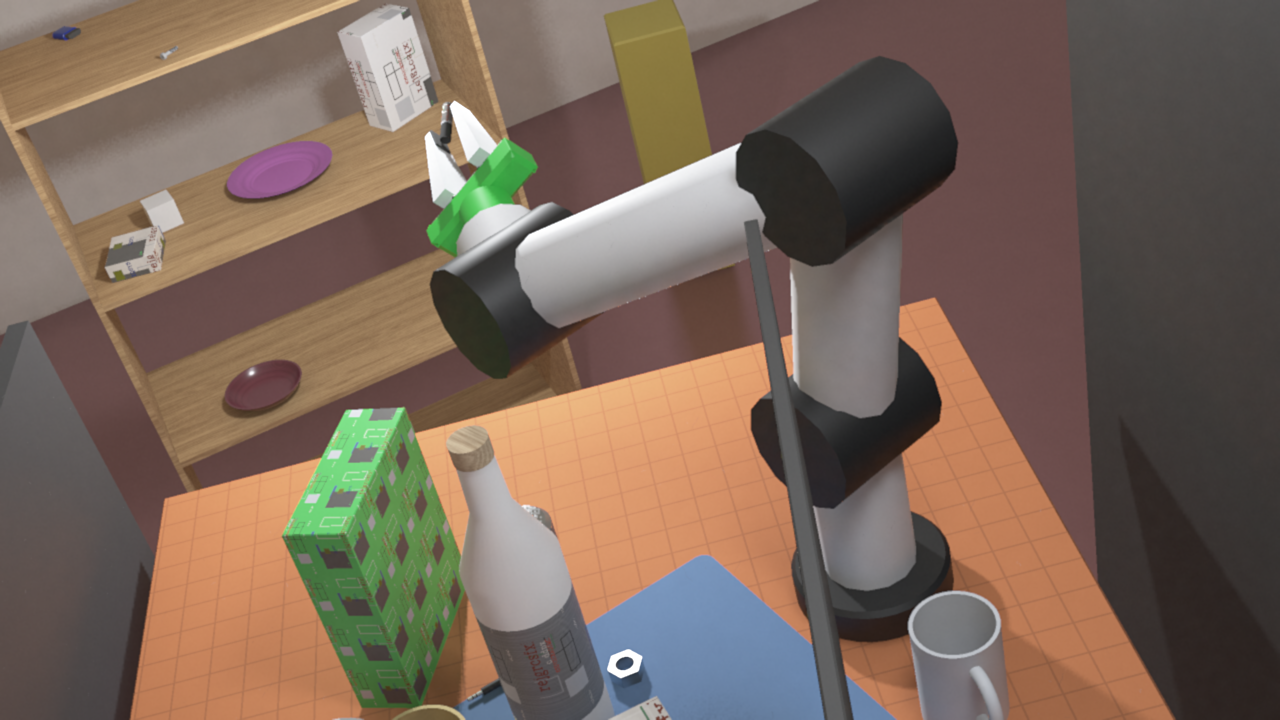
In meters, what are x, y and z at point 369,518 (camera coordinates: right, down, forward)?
(-0.212, 0.124, 1.240)

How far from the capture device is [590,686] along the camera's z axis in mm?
1208

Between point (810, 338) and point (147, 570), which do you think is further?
point (147, 570)

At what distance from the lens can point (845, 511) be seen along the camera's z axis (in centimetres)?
122.1

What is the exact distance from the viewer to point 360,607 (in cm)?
124.9

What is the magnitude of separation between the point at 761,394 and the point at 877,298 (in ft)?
1.58

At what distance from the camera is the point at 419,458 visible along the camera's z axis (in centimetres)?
133.8

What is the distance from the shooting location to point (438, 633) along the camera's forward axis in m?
1.36

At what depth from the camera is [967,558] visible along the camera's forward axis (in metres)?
1.32

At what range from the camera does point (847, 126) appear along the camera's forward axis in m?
0.99

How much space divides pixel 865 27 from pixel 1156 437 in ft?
7.89

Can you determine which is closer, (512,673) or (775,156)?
(775,156)

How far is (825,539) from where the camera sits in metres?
1.26

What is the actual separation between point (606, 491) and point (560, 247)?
1.251 ft

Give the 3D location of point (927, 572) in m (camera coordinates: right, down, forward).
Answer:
(0.231, 0.171, 1.270)

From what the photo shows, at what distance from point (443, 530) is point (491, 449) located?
0.31 m

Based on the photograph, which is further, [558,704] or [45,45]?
[45,45]
